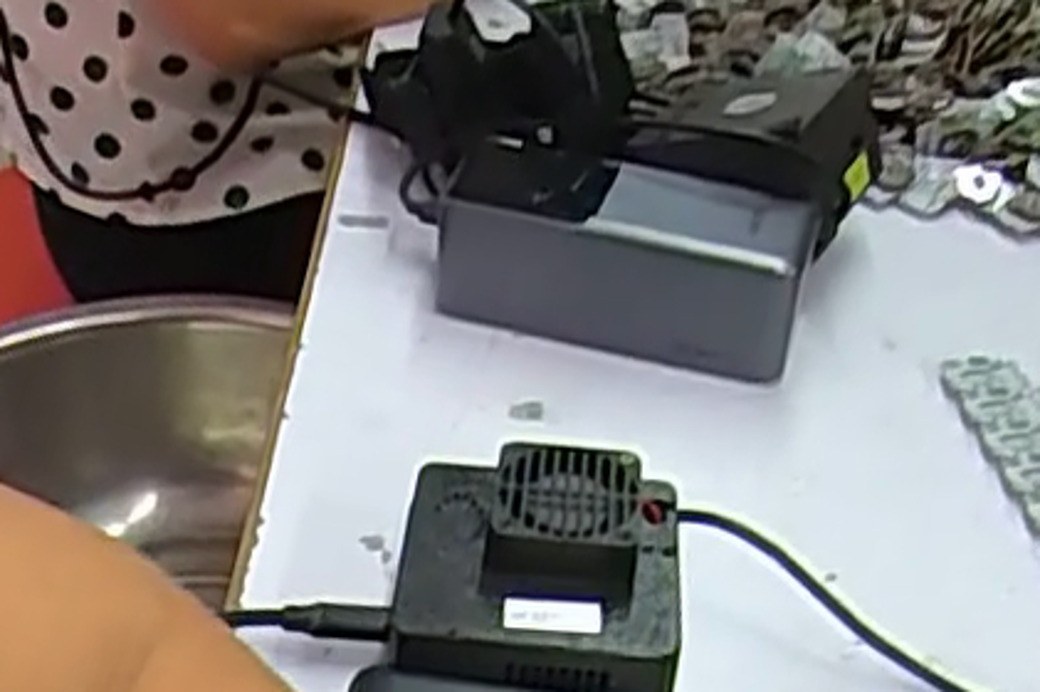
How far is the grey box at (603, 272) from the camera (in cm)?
54.3
